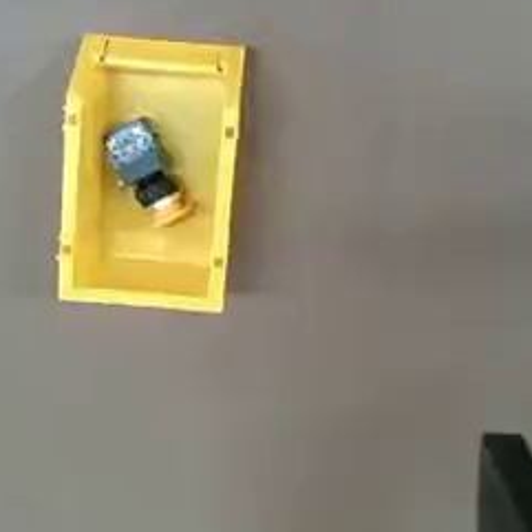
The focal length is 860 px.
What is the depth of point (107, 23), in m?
0.63
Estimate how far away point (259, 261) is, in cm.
65.9
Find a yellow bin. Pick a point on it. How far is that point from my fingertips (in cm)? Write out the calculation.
Where the fingertips would meet: pixel (232, 446), depth ≈ 15.6 cm
Yellow bin: pixel (120, 257), depth ≈ 64.6 cm
Ahead = object depth - fingertip depth = 64.6 - 15.6 = 49.0 cm
Right of the fingertips ≈ -11.0 cm
Down from the fingertips ≈ 1.6 cm
Distance = √(ahead² + right² + down²) = √(49.0² + (-11.0)² + 1.6²) = 50.2 cm
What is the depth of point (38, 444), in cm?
68.0
